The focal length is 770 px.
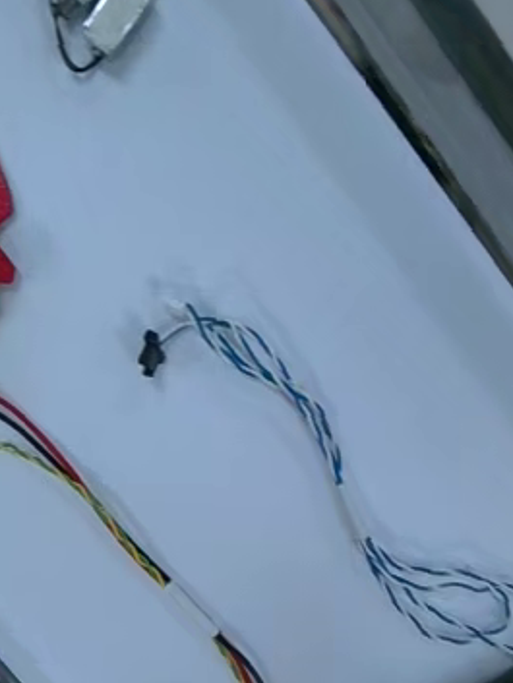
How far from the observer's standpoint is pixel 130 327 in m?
0.24

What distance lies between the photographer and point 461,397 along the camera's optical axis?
0.25 m

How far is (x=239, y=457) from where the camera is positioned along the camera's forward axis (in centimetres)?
24.7

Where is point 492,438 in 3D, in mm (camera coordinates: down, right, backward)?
(31, 73, -248)

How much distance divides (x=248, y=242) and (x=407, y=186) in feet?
0.16

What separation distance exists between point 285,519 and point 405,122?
0.13 m

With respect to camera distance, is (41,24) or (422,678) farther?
(422,678)

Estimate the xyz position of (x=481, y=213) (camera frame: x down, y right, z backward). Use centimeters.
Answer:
(-3.7, 6.5, -23.9)

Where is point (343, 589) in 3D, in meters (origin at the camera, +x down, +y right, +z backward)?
(0.082, 0.029, -0.252)

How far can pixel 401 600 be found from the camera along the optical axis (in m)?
0.25

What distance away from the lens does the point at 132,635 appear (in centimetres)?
25.3

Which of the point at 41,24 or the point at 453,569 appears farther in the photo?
the point at 453,569

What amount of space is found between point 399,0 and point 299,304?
8.6 cm

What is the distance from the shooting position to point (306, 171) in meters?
0.24

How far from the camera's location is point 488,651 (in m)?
0.26

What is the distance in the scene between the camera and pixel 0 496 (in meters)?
0.25

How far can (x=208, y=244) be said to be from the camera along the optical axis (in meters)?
0.24

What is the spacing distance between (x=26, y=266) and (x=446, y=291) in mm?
130

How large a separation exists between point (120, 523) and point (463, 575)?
0.373 ft

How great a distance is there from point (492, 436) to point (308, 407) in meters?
0.06

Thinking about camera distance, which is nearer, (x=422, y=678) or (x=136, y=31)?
(x=136, y=31)
